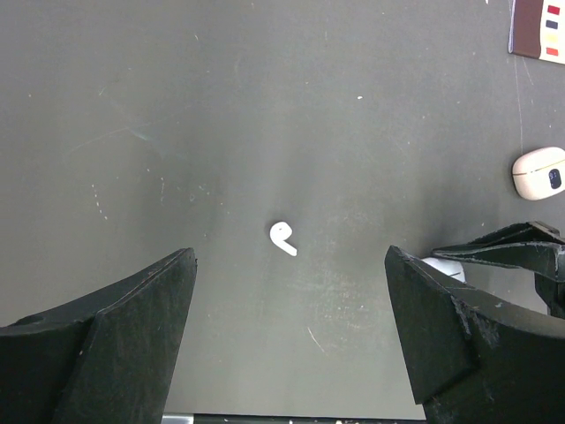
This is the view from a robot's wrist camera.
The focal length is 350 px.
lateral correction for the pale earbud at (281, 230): left 0.7 centimetres
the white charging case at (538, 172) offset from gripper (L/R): right 22.8 centimetres
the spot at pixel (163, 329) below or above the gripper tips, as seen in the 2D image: below
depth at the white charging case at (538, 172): 31.1 centimetres
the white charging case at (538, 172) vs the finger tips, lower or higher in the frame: higher
